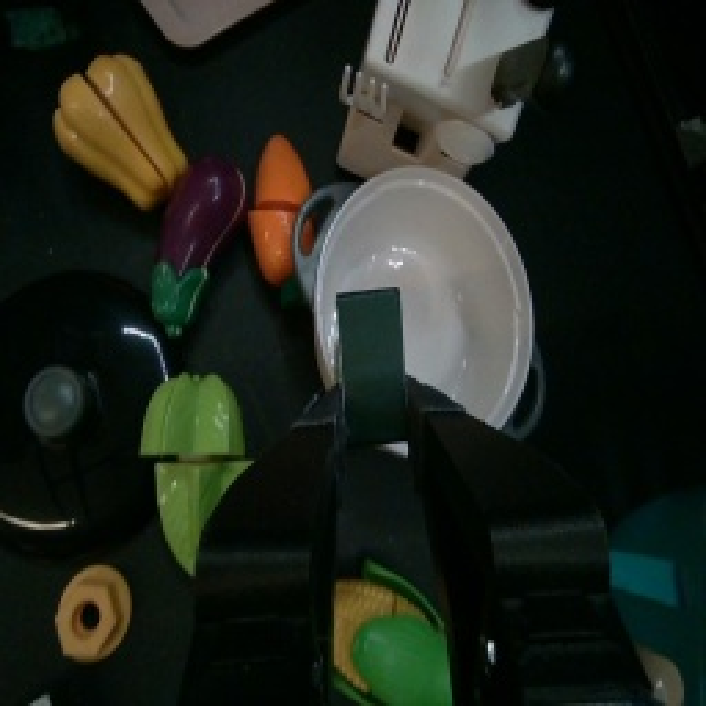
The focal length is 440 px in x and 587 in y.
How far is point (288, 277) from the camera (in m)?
0.242
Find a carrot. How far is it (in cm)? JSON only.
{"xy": [277, 210], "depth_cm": 24.4}
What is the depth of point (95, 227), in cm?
24.4
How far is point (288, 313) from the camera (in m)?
0.258
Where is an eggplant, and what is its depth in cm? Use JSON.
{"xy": [199, 235], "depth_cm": 22.9}
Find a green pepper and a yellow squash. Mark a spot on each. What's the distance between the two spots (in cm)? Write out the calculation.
Green pepper: at (194, 456), depth: about 20.1 cm
Yellow squash: at (111, 125), depth: about 21.6 cm
Difference across the image: about 13.1 cm
Depth difference = 21.6 - 20.1 = 1.5 cm
Distance = sqrt(difference across the image^2 + depth difference^2) = sqrt(13.1^2 + 1.5^2) = 13.2 cm
